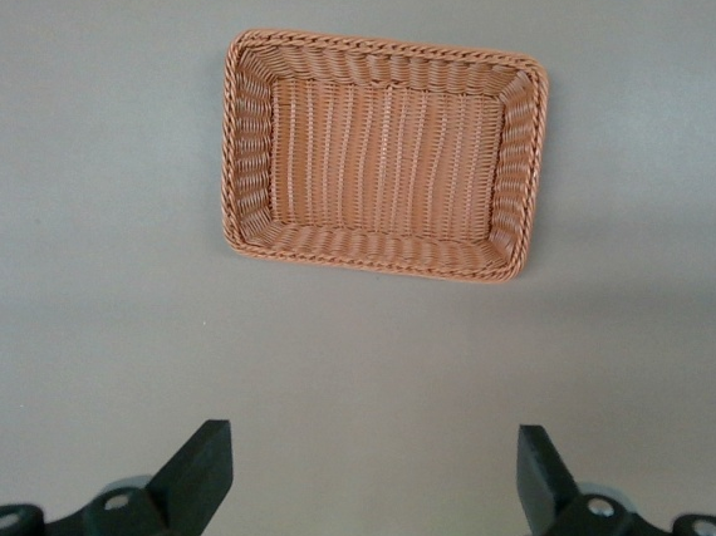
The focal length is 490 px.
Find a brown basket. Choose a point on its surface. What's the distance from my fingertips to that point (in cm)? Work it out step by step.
Where the fingertips would meet: pixel (375, 451), depth ≈ 16.4 cm
Brown basket: pixel (386, 156), depth ≈ 58.3 cm
Forward = object depth − fingertip depth = 58.3 − 16.4 = 41.9 cm
Right of the fingertips ≈ -1.3 cm
Down from the fingertips ≈ -19.6 cm
Distance = √(forward² + right² + down²) = √(41.9² + (-1.3)² + (-19.6)²) = 46.3 cm
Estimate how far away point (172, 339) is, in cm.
64.1
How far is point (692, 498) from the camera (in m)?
0.655
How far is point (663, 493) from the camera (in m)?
0.655
